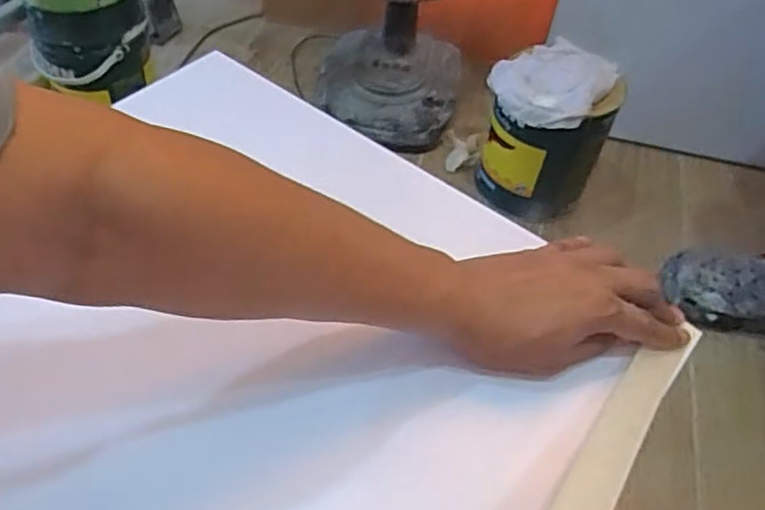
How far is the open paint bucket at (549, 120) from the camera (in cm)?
94.4
